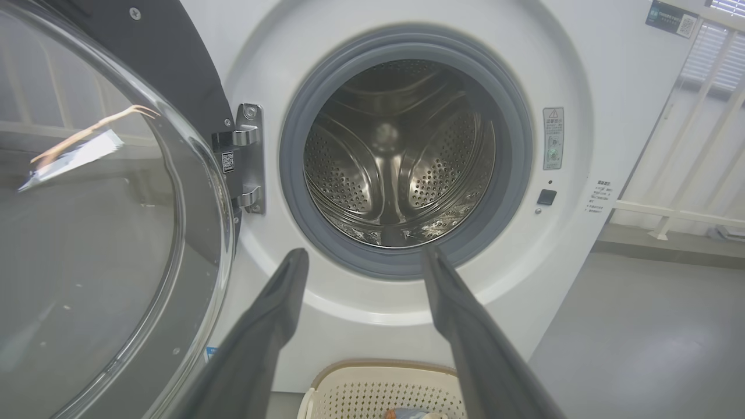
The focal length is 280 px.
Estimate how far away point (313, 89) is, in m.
0.325
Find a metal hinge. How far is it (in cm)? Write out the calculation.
Pixel: (236, 144)
Edges: (236, 115), (240, 207)
Apparent size = √((240 − 236)² + (207 − 115)²) = 92 px
Actual size ≈ 10.9 cm
Distance from the camera = focal length × actual size / apparent size = 280 × 10.9 / 92 = 33.2 cm
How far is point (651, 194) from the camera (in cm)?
143.1
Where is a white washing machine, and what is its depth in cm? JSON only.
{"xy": [443, 124], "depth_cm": 69.2}
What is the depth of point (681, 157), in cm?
133.2
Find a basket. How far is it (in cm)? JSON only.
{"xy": [361, 387], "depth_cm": 50.0}
